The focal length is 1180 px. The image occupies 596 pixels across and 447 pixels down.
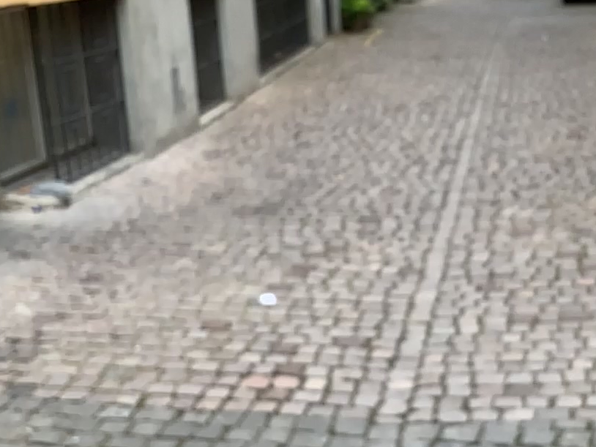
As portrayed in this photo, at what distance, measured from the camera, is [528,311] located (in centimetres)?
442

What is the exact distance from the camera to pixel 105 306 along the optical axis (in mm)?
4746

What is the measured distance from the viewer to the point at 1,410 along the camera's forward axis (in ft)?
12.3

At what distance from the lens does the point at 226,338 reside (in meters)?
4.34

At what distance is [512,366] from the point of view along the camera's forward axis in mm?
3914

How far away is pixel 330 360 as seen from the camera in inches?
161
